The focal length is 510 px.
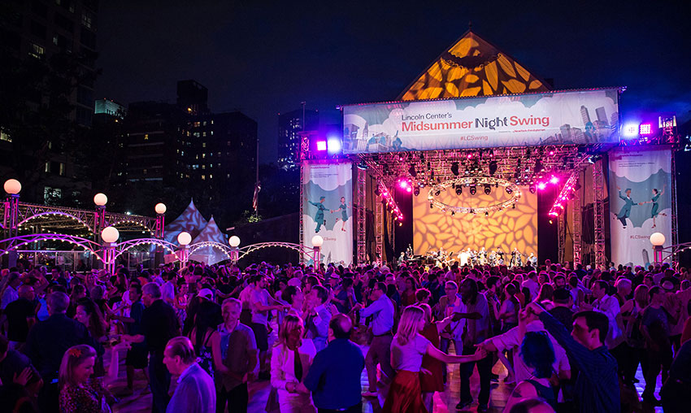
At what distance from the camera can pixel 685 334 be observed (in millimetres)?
4457

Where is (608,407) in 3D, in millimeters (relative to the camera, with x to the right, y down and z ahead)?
(1479, 1131, 2893)

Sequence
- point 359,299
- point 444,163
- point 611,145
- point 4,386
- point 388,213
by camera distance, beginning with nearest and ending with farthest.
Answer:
1. point 4,386
2. point 359,299
3. point 611,145
4. point 444,163
5. point 388,213

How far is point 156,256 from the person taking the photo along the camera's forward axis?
2389 centimetres

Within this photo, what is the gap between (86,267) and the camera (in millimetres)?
20141

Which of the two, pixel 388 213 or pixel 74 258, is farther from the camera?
pixel 388 213

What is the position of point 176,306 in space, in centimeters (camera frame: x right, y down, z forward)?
(-277, 164, 841)

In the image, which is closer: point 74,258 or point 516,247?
point 74,258

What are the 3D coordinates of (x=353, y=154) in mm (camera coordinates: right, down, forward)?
(301, -2043, 20047)

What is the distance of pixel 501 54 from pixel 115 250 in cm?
1699

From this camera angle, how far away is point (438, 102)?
19.0 meters

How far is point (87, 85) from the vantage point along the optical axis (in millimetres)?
45594

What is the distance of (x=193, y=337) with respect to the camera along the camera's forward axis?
18.6 feet

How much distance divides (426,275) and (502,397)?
5965mm

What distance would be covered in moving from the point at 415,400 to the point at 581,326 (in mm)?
1459

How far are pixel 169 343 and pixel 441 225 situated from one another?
25707 millimetres

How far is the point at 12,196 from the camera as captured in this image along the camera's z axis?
1348 cm

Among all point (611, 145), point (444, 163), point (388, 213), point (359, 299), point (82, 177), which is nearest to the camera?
point (359, 299)

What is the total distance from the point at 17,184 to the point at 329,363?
12273mm

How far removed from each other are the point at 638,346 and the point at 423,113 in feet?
44.7

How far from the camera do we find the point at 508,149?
20328 millimetres

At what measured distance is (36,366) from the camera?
4.55 metres

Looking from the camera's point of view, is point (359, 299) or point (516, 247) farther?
point (516, 247)
